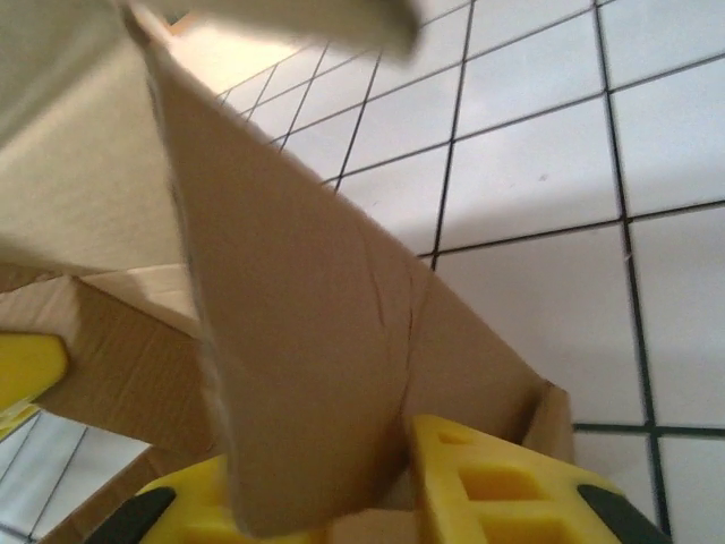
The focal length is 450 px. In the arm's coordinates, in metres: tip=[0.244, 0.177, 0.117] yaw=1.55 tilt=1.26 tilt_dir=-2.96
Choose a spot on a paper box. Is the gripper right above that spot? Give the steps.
Paper box: at (295, 316)
Going straight down, the gripper lands at: (533, 540)
Gap right in the image ≈ 0.014 m (measured parallel to the ground, though from here the point appears left of the landing spot)
Gap up in the image ≈ -0.001 m
Image right, in the arm's axes = (cos(yaw), sin(yaw)) = (cos(1.55), sin(1.55)) = (0.021, 1.000)
Image up, in the arm's axes = (-sin(yaw), cos(yaw)) = (-1.000, 0.021)
Move = gap right · image right + gap up · image up = 0.014 · (0.021, 1.000) + (-0.001) · (-1.000, 0.021) = (0.001, 0.014) m
Target = tip + move = (0.244, 0.177) + (0.001, 0.014) = (0.245, 0.191) m
Distance to move = √(0.001² + 0.014²) = 0.014 m
Lined up (within 0.02 m)? 0.014 < 0.02, so yes
